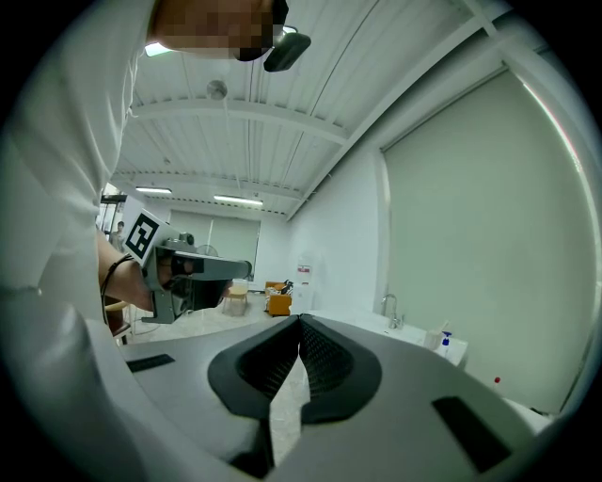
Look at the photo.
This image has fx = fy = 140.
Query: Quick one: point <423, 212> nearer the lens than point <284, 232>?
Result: Yes
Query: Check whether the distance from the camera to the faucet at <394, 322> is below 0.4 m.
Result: No
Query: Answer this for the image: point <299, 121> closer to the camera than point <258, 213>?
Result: Yes
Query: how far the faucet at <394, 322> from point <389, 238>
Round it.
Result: 0.8 m
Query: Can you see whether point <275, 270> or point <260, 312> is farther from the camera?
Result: Point <275, 270>
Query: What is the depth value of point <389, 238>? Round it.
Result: 1.2 m
